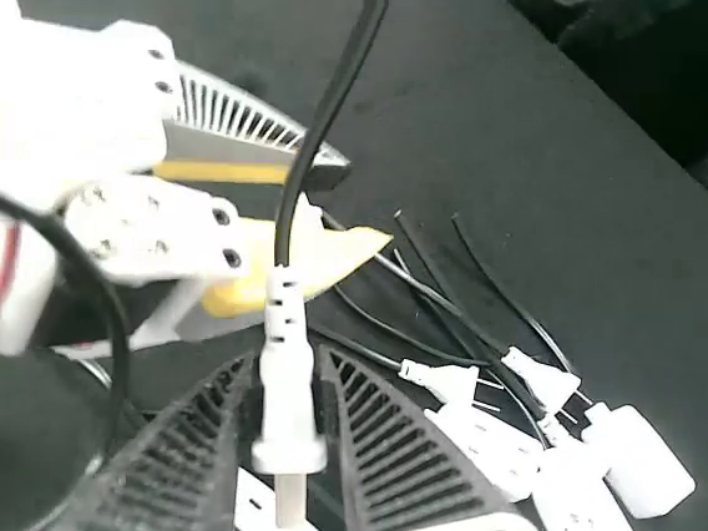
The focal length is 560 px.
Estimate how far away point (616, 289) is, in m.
0.348
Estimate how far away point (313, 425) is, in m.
0.120
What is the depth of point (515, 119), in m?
0.394
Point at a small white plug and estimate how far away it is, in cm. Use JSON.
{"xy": [288, 451], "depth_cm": 11.6}
